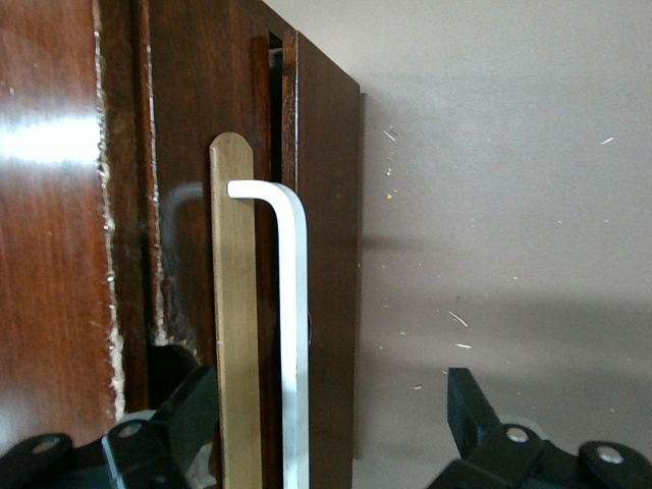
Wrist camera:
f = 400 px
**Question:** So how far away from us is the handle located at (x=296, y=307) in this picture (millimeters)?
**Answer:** Roughly 168 millimeters.

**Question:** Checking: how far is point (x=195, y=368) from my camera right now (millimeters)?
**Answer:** Roughly 148 millimeters.

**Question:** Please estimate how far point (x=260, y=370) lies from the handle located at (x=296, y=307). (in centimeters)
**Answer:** Roughly 4 centimeters.

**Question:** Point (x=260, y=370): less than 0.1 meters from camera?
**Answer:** No.

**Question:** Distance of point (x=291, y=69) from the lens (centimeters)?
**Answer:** Roughly 20 centimeters.

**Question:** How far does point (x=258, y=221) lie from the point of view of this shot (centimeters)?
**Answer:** Roughly 18 centimeters.

